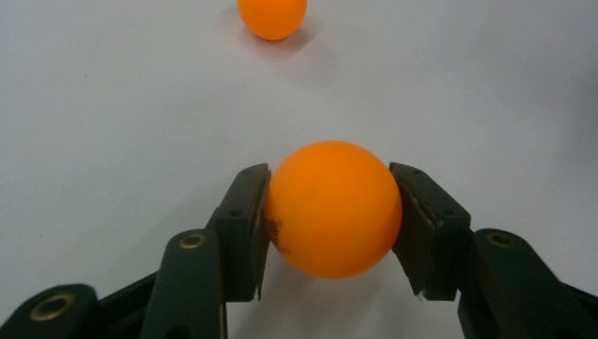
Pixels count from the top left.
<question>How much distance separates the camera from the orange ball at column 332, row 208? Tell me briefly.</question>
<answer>The orange ball at column 332, row 208 appears at a camera distance of 2.6in.</answer>
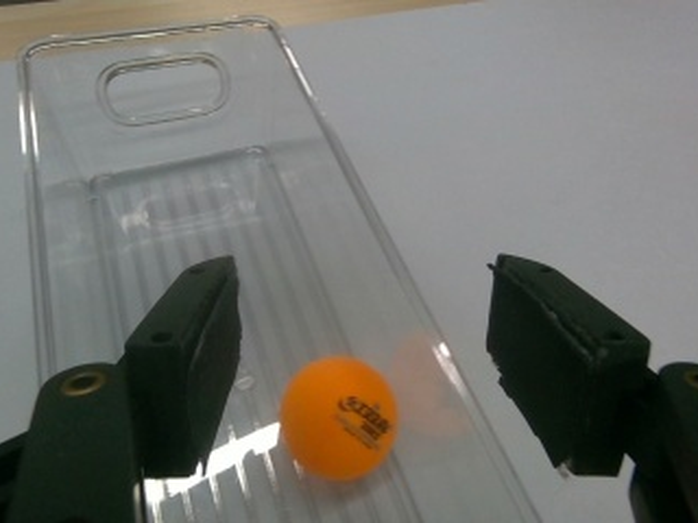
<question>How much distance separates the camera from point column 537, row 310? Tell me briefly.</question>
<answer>Point column 537, row 310 appears at a camera distance of 3.2in.</answer>
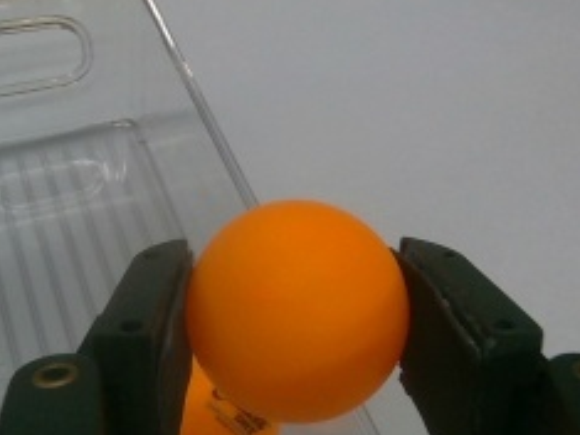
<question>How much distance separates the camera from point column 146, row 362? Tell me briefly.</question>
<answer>Point column 146, row 362 appears at a camera distance of 2.7in.</answer>
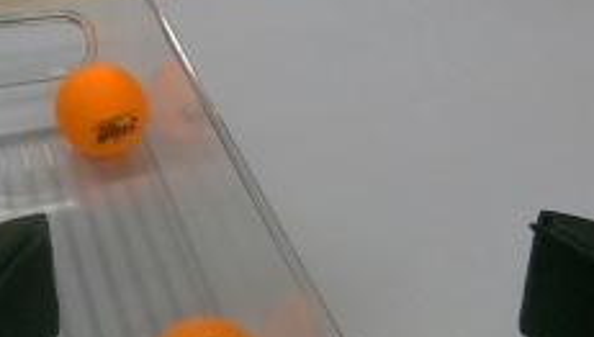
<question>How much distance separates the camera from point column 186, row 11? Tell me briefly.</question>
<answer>Point column 186, row 11 appears at a camera distance of 13.5in.</answer>
